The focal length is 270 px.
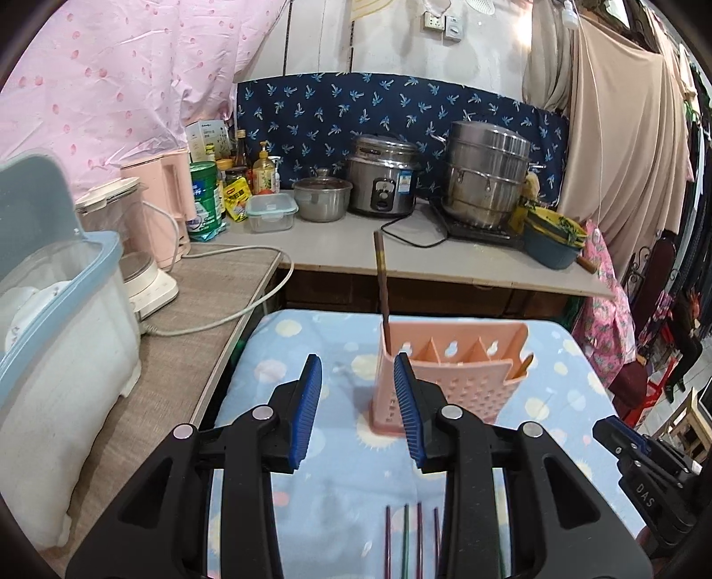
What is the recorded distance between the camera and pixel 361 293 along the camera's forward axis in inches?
31.00

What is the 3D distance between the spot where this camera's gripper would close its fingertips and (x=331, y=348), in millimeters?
325

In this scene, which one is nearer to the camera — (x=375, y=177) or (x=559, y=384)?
(x=559, y=384)

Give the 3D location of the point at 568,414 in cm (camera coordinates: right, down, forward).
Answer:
(35.3, 21.0, 31.9)

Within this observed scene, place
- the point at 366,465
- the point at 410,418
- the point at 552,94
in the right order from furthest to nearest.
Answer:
1. the point at 552,94
2. the point at 366,465
3. the point at 410,418

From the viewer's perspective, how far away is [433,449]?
6.5 cm

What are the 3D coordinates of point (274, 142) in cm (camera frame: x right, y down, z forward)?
(-34.9, -61.8, 100.6)

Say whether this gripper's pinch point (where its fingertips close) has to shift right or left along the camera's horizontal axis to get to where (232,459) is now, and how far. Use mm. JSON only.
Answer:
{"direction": "left", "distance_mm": 32}

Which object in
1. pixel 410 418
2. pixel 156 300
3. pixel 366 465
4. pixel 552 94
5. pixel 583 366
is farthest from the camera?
pixel 552 94

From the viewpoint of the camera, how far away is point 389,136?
3.144 ft

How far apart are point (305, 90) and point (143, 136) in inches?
25.77

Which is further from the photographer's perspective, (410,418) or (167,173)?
(167,173)

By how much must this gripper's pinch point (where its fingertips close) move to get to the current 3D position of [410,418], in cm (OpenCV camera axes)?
(1.9, 1.0, -4.4)

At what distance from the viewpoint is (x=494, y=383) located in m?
0.264

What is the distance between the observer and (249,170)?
0.873 m

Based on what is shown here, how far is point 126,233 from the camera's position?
0.418 metres

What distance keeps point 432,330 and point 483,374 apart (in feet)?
0.255

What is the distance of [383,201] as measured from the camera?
0.822 metres

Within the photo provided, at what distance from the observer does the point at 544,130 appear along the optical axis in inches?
32.14

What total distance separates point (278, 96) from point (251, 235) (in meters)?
0.642

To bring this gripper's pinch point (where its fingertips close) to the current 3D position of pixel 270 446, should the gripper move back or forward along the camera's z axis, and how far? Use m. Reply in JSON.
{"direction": "back", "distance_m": 0.064}

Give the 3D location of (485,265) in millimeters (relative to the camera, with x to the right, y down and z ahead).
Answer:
(345, -62, 674)

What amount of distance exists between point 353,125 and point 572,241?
0.886 m

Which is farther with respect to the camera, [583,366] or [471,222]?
[471,222]

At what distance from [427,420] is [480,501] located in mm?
34

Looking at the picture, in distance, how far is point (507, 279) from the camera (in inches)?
24.69

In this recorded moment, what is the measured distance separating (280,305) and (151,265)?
1.431ft
